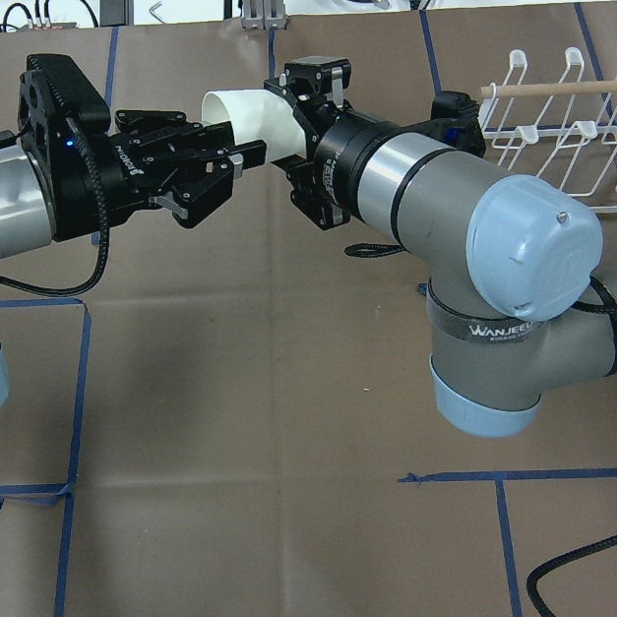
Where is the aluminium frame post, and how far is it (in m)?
(262, 4), 1.028 m
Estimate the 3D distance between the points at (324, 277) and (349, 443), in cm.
21.7
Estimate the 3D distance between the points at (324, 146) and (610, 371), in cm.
25.7
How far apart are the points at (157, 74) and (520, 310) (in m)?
0.80
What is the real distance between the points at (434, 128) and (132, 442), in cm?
51.2
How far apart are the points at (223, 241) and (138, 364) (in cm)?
19.9
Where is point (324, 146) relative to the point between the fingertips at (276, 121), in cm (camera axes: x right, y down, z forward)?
3.4, 5.1, -12.3
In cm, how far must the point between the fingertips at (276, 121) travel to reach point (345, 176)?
17.2
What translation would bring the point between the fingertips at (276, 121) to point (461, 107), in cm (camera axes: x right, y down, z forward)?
14.0, 1.9, -11.2
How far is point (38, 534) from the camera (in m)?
0.78
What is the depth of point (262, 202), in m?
0.94
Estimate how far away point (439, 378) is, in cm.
48.8
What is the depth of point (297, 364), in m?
0.84
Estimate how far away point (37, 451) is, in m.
0.82
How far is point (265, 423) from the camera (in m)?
0.82
